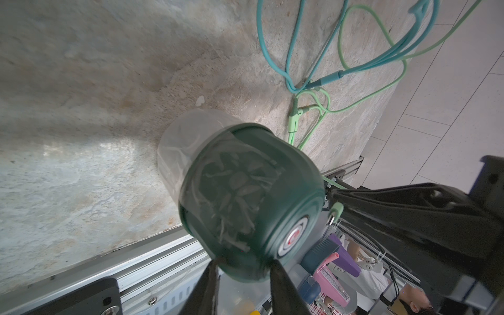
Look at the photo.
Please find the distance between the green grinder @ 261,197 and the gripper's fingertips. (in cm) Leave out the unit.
4.1
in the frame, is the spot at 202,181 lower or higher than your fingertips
higher
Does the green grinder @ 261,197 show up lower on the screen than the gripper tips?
no
